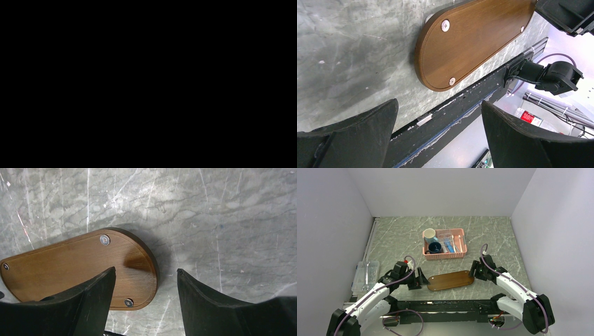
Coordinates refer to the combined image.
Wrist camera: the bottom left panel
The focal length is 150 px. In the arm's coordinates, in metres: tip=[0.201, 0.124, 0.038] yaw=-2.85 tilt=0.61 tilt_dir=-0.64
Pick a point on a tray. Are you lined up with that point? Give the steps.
Tray: pixel (70, 269)
Spot straight below the gripper: (146, 269)
Error right in the picture ≈ -0.107 m
Error up in the picture ≈ -0.021 m
Picture right, in the arm's axes = (cos(yaw), sin(yaw)) = (cos(-2.85), sin(-2.85)) = (-0.958, -0.287)
Picture up, in the arm's axes = (-sin(yaw), cos(yaw)) = (0.287, -0.958)
Move = error right × picture right + error up × picture up = -0.107 × (-0.958, -0.287) + (-0.021) × (0.287, -0.958) = (0.096, 0.051) m
New position = tip + move = (0.201, 0.124) + (0.096, 0.051) = (0.297, 0.175) m
Distance to move = √(0.096² + 0.051²) = 0.109 m
Lined up (within 0.02 m)? 0.109 ≥ 0.02, so no
